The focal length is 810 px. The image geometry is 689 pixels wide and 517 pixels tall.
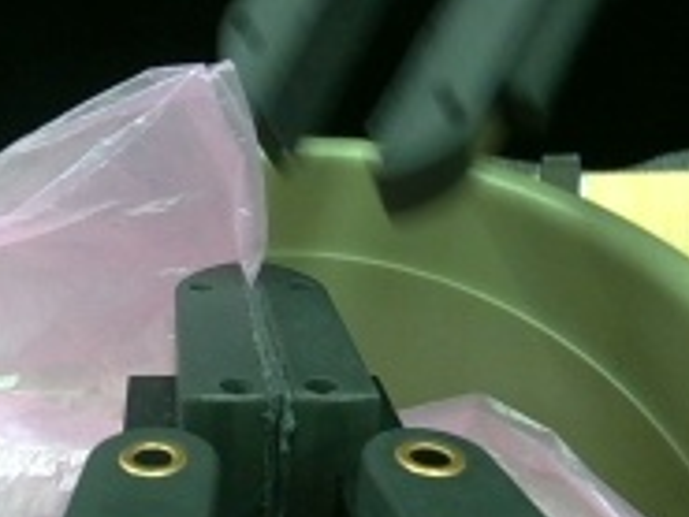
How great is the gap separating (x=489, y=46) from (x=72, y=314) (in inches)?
2.58

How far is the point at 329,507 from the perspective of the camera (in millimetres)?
84

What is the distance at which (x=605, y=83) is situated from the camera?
48.21 inches

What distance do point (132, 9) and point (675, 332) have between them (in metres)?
1.171

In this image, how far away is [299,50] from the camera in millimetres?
110

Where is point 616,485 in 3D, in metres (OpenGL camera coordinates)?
(0.056, -0.048, -0.181)

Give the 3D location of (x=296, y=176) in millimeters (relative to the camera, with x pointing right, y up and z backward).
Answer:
(-13, 20, -204)

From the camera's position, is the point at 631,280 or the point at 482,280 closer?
the point at 631,280

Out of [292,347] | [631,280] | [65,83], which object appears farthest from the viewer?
[65,83]

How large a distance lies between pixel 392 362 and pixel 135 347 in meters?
0.112

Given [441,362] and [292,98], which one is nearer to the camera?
[292,98]

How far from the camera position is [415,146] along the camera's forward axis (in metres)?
0.106

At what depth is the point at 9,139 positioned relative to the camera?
143.9cm

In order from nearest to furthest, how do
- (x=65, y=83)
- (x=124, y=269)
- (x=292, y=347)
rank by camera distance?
(x=292, y=347)
(x=124, y=269)
(x=65, y=83)

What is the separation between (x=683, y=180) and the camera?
0.496 meters

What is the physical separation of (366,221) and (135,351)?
3.94 inches

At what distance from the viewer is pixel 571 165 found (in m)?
0.507

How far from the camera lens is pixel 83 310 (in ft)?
0.368

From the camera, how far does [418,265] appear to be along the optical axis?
0.672ft

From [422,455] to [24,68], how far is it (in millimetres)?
1395

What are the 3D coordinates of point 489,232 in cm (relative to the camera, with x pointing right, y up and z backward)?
(3.0, 0.5, -18.8)

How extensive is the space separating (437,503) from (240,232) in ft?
0.188
